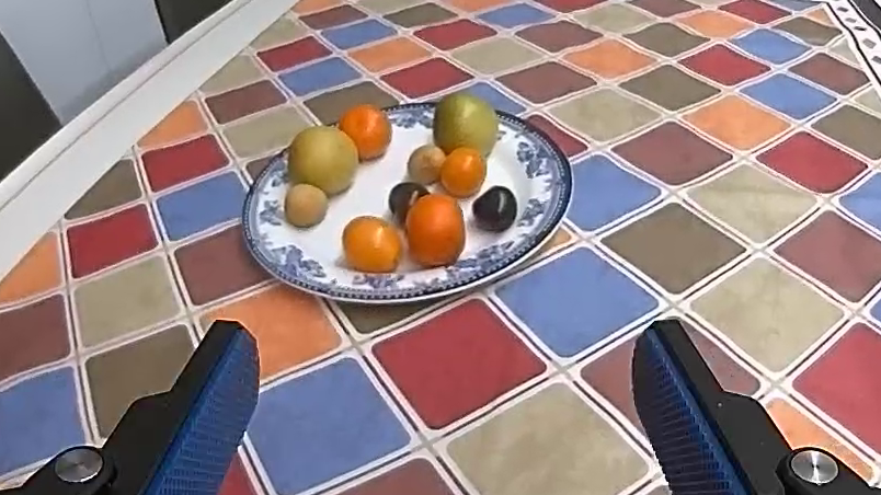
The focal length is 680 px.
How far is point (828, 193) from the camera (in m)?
0.411
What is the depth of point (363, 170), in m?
0.485
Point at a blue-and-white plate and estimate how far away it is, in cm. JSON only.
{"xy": [523, 161], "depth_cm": 46.5}
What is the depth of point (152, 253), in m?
0.426
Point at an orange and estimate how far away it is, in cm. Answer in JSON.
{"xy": [432, 226], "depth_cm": 37.4}
